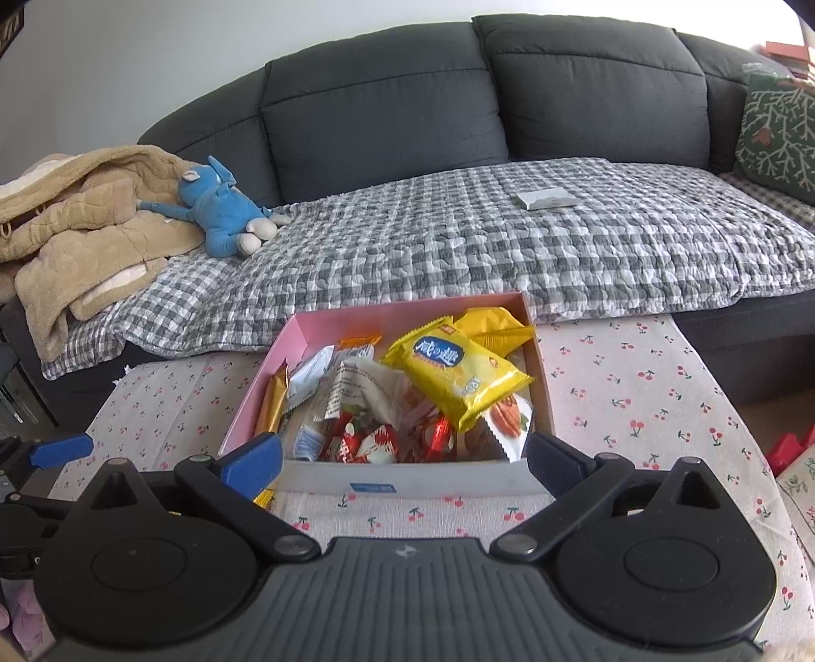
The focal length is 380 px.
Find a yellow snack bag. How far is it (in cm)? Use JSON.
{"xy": [457, 373], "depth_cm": 23.4}
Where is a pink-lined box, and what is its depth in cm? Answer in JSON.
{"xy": [315, 329], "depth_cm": 42.0}
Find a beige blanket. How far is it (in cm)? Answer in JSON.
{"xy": [83, 263], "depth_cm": 55.7}
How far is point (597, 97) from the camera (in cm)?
64.0
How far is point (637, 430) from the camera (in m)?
0.258
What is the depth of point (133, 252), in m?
0.641
